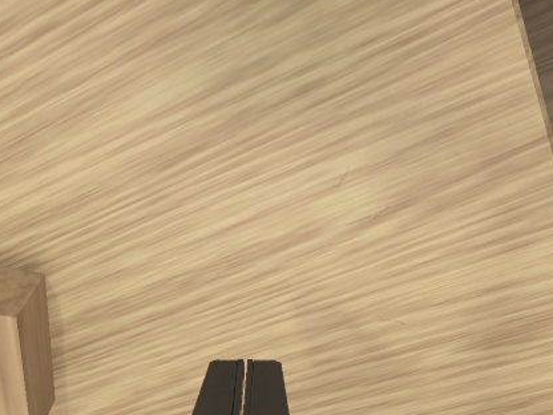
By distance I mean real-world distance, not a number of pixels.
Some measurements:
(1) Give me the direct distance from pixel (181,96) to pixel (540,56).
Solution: 85.7 cm
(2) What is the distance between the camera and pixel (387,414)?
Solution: 25.0 cm
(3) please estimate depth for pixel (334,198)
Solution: 19.7 cm
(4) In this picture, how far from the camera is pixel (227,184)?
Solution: 19.6 cm
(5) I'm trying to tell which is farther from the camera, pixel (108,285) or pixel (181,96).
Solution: pixel (108,285)
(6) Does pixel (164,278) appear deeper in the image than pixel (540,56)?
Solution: nope
